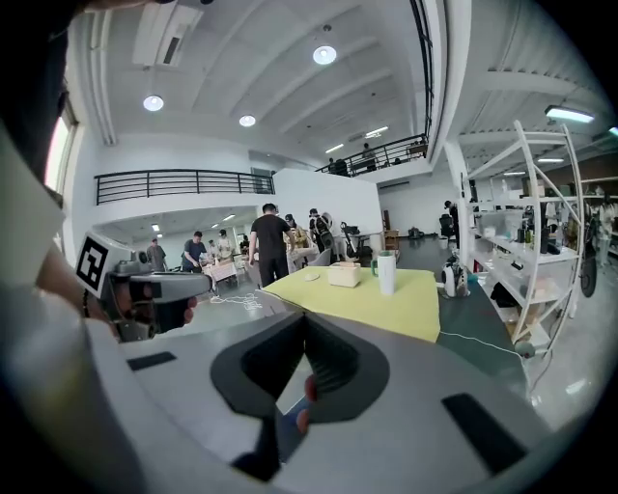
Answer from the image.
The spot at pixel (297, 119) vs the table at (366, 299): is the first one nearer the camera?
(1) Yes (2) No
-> (2) No
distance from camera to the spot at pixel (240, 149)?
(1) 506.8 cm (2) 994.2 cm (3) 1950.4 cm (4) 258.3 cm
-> (1) 506.8 cm
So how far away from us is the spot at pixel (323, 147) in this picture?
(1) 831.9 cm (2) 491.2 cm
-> (1) 831.9 cm
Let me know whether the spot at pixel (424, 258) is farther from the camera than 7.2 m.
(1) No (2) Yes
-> (1) No
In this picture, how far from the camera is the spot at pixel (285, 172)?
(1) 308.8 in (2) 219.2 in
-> (2) 219.2 in
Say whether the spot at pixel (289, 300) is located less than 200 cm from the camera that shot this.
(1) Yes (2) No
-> (1) Yes
